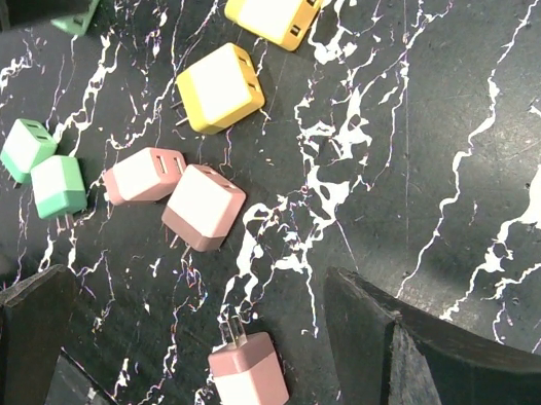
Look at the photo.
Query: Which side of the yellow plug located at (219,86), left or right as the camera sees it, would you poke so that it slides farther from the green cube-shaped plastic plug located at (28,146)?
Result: left
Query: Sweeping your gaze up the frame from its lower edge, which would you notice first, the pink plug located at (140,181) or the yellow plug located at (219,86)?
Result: the pink plug
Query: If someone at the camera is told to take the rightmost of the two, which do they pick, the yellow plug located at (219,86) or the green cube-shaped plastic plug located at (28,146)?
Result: the yellow plug
